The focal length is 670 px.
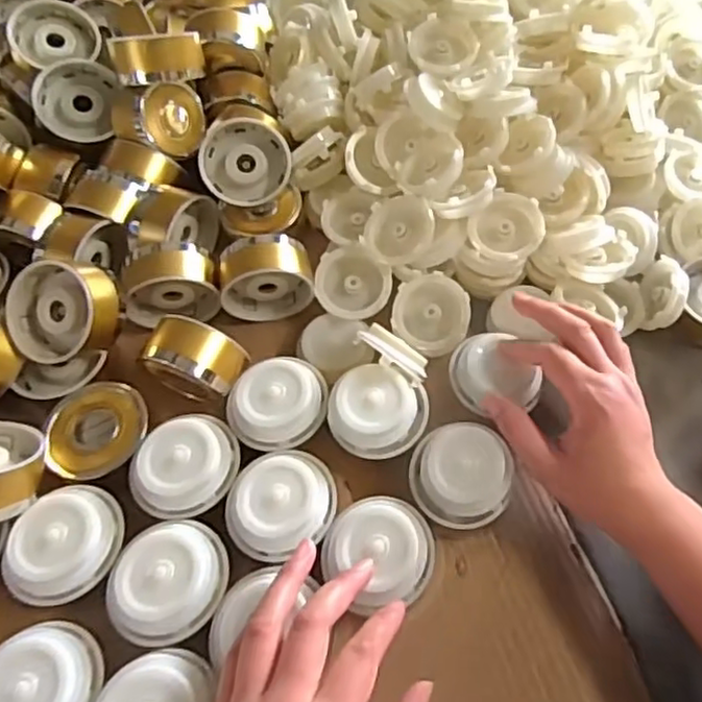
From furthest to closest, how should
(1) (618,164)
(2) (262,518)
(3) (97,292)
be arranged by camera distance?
(1) (618,164) → (3) (97,292) → (2) (262,518)

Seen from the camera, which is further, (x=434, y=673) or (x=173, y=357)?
(x=173, y=357)

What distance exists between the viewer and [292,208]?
1.794 ft

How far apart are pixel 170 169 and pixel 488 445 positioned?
33.5 centimetres

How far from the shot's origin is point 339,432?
0.450 metres

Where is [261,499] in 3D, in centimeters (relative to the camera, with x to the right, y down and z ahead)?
(-5.1, 8.6, 42.5)

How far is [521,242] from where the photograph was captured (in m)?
0.499

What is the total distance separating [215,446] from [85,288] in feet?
0.436

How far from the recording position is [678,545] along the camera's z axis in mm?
378

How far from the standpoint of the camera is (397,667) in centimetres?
42.6

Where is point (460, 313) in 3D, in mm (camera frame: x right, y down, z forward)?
(82, -29, 496)

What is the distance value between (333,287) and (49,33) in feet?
1.082

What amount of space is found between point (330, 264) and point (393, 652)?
0.868ft

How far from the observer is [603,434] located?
15.37 inches

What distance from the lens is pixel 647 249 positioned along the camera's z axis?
19.94 inches

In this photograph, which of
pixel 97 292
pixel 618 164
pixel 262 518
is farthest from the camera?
pixel 618 164

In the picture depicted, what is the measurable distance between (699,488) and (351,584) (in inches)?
9.70

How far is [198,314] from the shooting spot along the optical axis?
0.542 meters

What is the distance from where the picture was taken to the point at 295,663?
1.138ft

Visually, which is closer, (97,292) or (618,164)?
(97,292)

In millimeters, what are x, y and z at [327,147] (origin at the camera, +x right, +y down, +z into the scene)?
(-19, -171, 555)

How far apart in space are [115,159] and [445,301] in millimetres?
282

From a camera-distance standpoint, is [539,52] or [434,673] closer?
[434,673]
